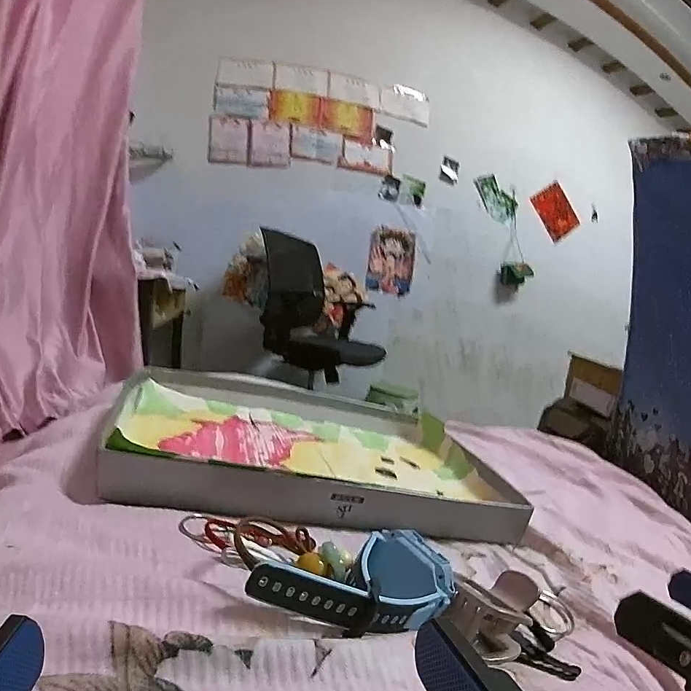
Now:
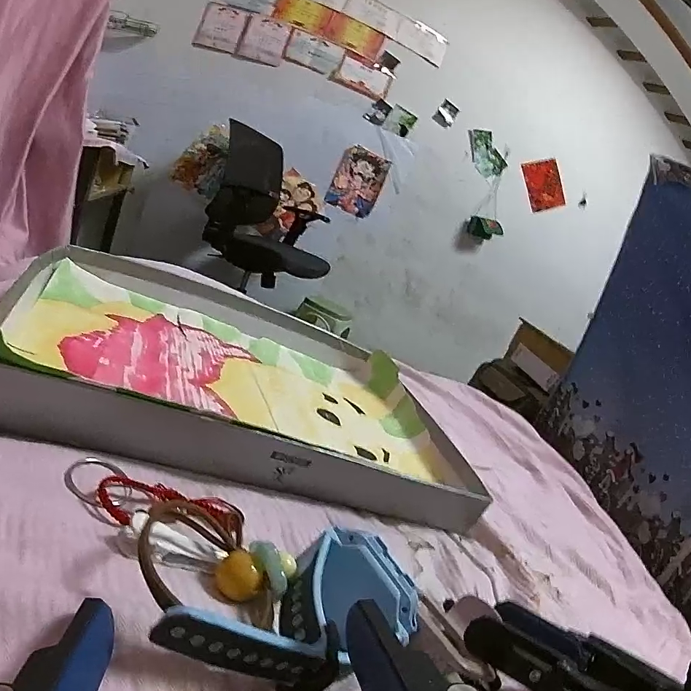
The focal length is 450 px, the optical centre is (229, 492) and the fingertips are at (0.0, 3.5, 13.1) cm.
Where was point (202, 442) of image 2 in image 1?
[278, 496]
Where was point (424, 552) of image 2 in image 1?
[476, 559]
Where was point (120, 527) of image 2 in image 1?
[222, 551]
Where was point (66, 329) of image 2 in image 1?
[161, 433]
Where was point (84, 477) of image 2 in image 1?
[193, 525]
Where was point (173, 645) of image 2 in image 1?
[262, 595]
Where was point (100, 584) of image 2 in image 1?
[211, 577]
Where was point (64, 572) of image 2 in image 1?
[186, 572]
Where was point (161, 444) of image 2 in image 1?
[247, 502]
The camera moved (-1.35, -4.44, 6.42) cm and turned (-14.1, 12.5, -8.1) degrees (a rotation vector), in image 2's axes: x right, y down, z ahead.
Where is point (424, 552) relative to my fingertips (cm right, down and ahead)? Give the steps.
Same point in image 1: (476, 559)
Lens distortion: too large to triangulate
Depth by eye ~ 25.9 cm
Right of the camera ~ 12.1 cm
Down from the camera ~ 3.7 cm
Offset = (right, down, depth) - fingertips = (12.1, 3.7, 25.9) - (0.0, 3.5, 13.1) = (12.1, 0.2, 12.8) cm
Would closing now pinch that exact spot? no
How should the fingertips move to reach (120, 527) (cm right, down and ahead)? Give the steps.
Same point in image 1: (222, 551)
Lens distortion: small
Corrected for the turn = (222, 551) rotated by (14.1, -12.5, 8.1) degrees = (121, 431)
Disparity in y = 431 - 527 = -96 px
Pixels from centre = 431 - 492 = -61 px
Depth = (focal length * move down - pixels from centre * move ahead) / disparity = (450 * (-4.44) - (-61) * 6.42) / (-96) = (-1998 - (-391.62)) / (-96) = -1606.38 / (-96) = 16.7 cm
Right of the camera = (x - centre x) * depth / focal length = (120 - 229) * 16.7 / 450 = -4.0 cm
Down from the camera = (y - centre y) * depth / focal length = (527 - 492) * 16.7 / 450 = 1.3 cm
Offset = (right, down, depth) - fingertips = (-4.0, 1.3, 16.7) - (0.0, 3.5, 13.1) = (-4.0, -2.2, 3.6) cm
Would closing now pinch that exact spot? no
